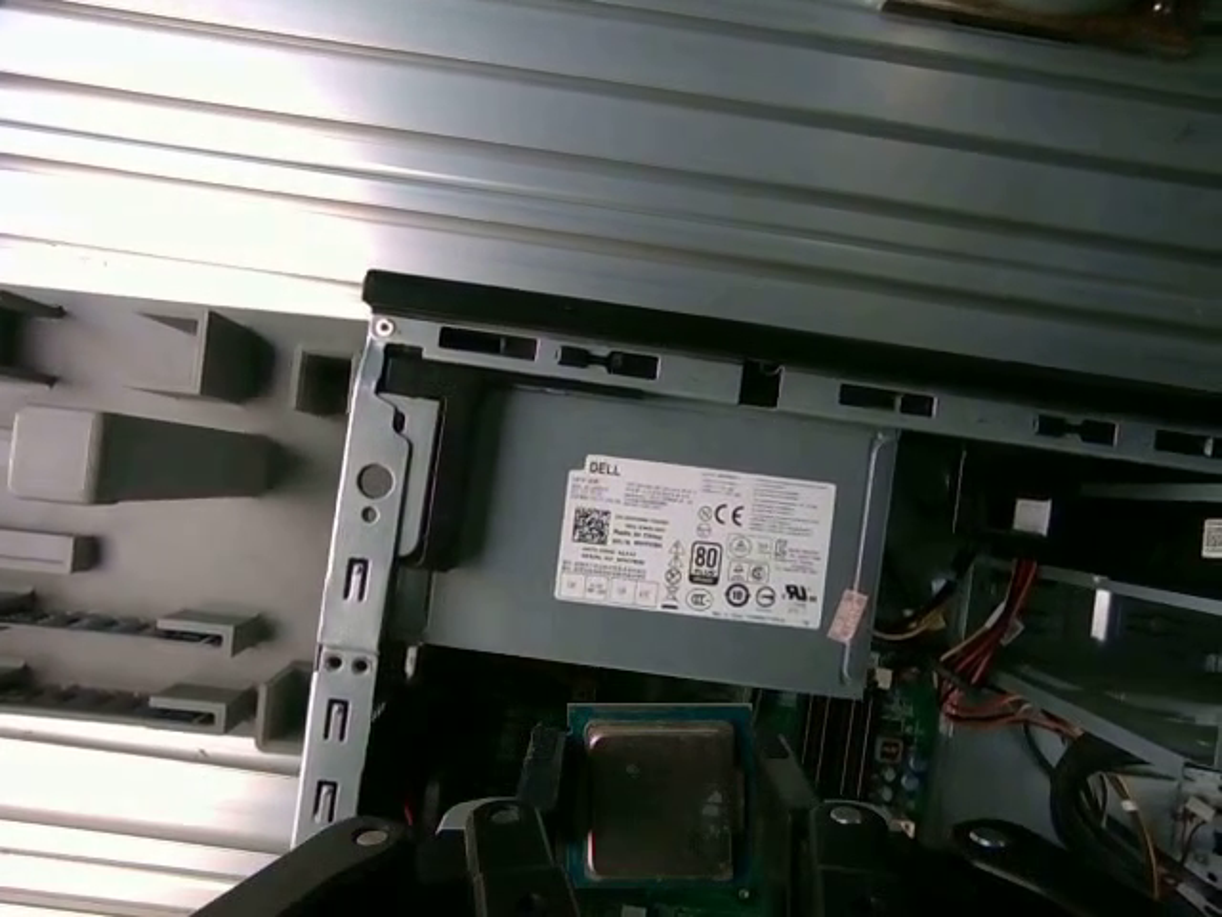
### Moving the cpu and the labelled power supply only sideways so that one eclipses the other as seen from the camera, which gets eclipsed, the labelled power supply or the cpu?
the labelled power supply

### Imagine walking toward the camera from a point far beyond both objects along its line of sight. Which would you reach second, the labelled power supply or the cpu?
the cpu

